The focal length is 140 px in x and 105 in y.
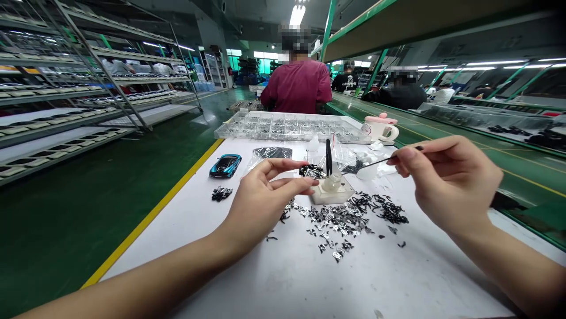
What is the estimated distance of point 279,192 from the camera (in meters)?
0.132

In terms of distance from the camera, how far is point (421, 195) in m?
0.133

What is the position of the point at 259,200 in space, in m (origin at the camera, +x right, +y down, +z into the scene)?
(-0.027, 0.049, 0.129)

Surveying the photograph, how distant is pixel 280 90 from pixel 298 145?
85.1 centimetres

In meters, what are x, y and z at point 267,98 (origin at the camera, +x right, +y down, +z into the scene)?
(-0.175, -0.662, 1.160)

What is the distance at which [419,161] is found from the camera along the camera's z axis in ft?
0.421

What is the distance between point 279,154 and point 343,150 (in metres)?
0.168

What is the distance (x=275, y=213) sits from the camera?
0.123 m

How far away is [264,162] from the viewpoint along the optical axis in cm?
17.0

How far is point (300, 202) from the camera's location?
0.249 m

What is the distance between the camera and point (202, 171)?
0.302 m

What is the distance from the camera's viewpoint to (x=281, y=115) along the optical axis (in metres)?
0.675

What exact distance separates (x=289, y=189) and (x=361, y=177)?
259 mm

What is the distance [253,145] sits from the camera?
0.423 meters

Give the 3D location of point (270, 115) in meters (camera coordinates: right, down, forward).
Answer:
(-0.086, -0.274, 0.668)

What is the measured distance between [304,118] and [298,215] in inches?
23.16
